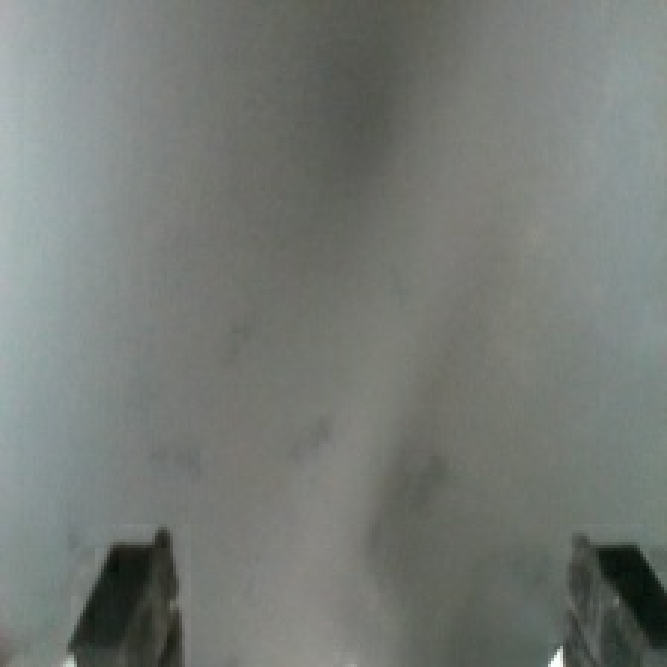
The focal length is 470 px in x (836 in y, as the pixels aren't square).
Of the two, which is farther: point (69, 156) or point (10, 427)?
point (10, 427)

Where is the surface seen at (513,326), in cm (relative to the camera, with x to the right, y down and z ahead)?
(5.3, 0.0, 14.2)

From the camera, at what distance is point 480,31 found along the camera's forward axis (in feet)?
0.393

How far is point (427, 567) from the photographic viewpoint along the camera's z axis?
16.6 centimetres

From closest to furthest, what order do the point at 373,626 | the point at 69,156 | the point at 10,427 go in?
the point at 69,156, the point at 10,427, the point at 373,626

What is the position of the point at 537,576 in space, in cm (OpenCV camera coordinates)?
(7.1, 5.0, 16.9)

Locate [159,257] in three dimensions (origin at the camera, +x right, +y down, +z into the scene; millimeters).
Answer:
(-50, -11, 133)

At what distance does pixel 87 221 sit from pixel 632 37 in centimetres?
14.7

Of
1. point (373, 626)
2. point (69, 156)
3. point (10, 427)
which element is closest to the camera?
point (69, 156)

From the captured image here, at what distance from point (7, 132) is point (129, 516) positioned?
7.4cm

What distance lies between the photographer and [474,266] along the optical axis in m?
0.137

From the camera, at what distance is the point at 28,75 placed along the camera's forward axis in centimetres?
11.9

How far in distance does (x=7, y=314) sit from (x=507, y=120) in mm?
144

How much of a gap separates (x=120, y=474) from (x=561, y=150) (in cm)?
14.3

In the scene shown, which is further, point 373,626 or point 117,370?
point 373,626

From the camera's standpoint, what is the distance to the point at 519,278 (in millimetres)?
138

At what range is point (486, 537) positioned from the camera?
0.535 feet

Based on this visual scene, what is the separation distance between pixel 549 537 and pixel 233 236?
121 millimetres

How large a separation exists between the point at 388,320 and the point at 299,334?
0.088 ft

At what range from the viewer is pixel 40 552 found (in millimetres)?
158

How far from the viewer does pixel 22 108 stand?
0.121m

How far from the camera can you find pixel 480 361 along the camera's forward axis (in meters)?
0.145

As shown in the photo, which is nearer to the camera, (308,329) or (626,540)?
(308,329)
